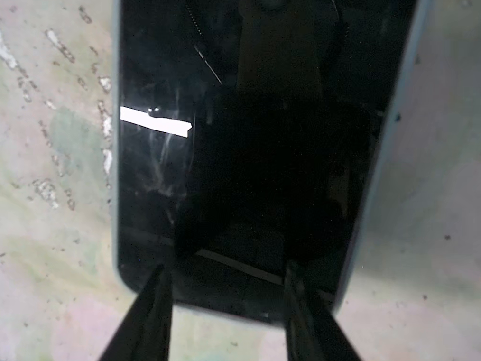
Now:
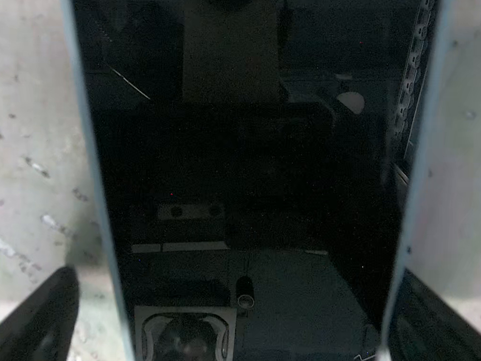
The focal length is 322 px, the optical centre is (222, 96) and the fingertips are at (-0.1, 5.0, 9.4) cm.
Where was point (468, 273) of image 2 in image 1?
[439, 183]
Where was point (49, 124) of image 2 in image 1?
out of view
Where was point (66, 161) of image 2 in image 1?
out of view
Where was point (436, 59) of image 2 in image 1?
out of view
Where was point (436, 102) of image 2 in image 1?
out of view
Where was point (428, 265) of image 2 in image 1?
[403, 163]
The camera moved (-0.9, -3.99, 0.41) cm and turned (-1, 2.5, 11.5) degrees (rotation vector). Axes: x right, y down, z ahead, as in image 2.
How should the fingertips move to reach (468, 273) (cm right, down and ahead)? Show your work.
Same point in image 1: (439, 183)
Lens distortion: small
Without the rotation = (439, 183) rotated by (1, -2.5, -11.5) degrees = (430, 133)
Parallax in y = 133 - 273 = -140 px
Pixels from centre = 133 - 96 = 37 px
Depth = (focal length * move down - pixels from centre * move ahead) / parallax = (322 * (-3.99) - 37 * 0.41) / (-140) = (-1284.78 - 15.17) / (-140) = -1299.95 / (-140) = 9.3 cm
Right of the camera ~ 7.1 cm
Down from the camera ~ 4.8 cm
From the fingertips = (right, down, depth) - fingertips = (7.1, 4.8, 9.3) - (-0.1, 5.0, 9.4) = (7.2, -0.2, -0.1) cm
Between the fingers? no
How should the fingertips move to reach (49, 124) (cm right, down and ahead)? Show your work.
Same point in image 1: out of view, so can't triangulate
Estimated depth ~ 8.1 cm
Right of the camera = (x - centre x) * depth / focal length = (49 - 222) * 8.1 / 322 = -4.4 cm
Down from the camera = (y - centre y) * depth / focal length = (124 - 96) * 8.1 / 322 = 0.7 cm
From the fingertips = (right, down, depth) - fingertips = (-4.4, 0.7, 8.1) - (-0.1, 5.0, 9.4) = (-4.3, -4.3, -1.3) cm
Between the fingers? no
